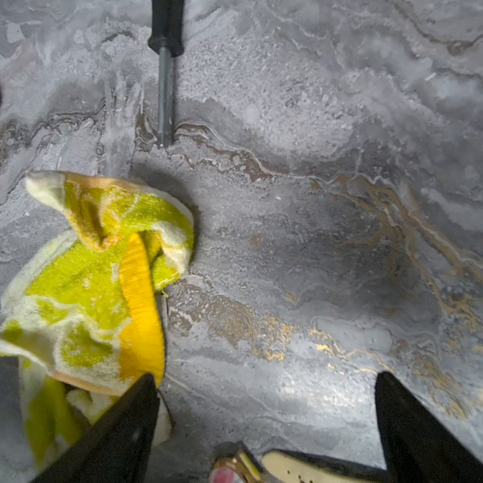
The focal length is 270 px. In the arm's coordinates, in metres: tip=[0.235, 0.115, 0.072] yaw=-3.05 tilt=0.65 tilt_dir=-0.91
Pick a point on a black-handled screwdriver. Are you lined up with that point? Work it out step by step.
Black-handled screwdriver: at (165, 42)
Spot straight below the gripper: (312, 338)
Error right in the picture ≈ -0.097 m
Error up in the picture ≈ 0.181 m
Picture right, in the arm's axes = (cos(yaw), sin(yaw)) = (cos(-3.05), sin(-3.05)) = (-0.996, -0.091)
Picture up, in the arm's axes = (-sin(yaw), cos(yaw)) = (0.091, -0.996)
Move = error right × picture right + error up × picture up = -0.097 × (-0.996, -0.091) + 0.181 × (0.091, -0.996) = (0.113, -0.171) m
New position = tip + move = (0.235, 0.115) + (0.113, -0.171) = (0.348, -0.056) m
Length of the move = √(0.113² + (-0.171)²) = 0.205 m
Lined up (within 0.02 m)? 0.205 ≥ 0.02, so no
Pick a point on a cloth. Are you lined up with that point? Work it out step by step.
Cloth: at (79, 326)
Spot straight below the gripper: (312, 338)
Error right in the picture ≈ -0.177 m
Error up in the picture ≈ -0.007 m (measured in the arm's xy plane; from this camera angle, the point appears above the landing spot)
Picture right, in the arm's axes = (cos(yaw), sin(yaw)) = (cos(-3.05), sin(-3.05)) = (-0.996, -0.091)
Picture up, in the arm's axes = (-sin(yaw), cos(yaw)) = (0.091, -0.996)
Move = error right × picture right + error up × picture up = -0.177 × (-0.996, -0.091) + (-0.007) × (0.091, -0.996) = (0.176, 0.023) m
New position = tip + move = (0.235, 0.115) + (0.176, 0.023) = (0.411, 0.138) m
Length of the move = √(0.176² + 0.023²) = 0.177 m
Lined up (within 0.02 m)? 0.177 ≥ 0.02, so no
